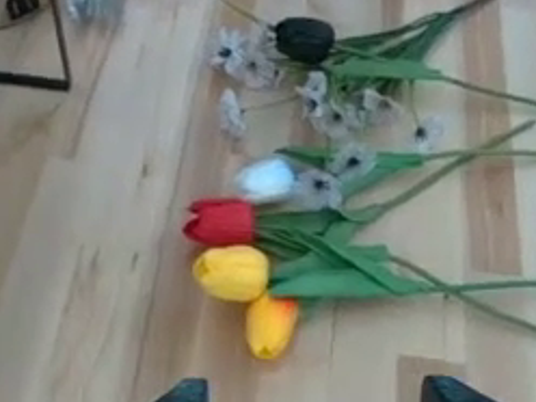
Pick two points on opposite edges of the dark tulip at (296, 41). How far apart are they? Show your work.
Real size ≈ 4.4 cm
Opposite edges: (277, 41), (333, 41)
Size in pixels = 333 - 277 = 56 px
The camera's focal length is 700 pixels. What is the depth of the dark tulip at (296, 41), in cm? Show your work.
Depth = focal length × real size / size in pixels = 700 × 4.4 / 56 = 55.0 cm
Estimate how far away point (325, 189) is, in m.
0.48
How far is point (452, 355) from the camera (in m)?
0.46
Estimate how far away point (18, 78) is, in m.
0.55
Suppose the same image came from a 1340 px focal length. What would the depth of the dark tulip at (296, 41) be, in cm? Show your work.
Depth = focal length × real size / size in pixels = 1340 × 4.4 / 56 = 105.3 cm
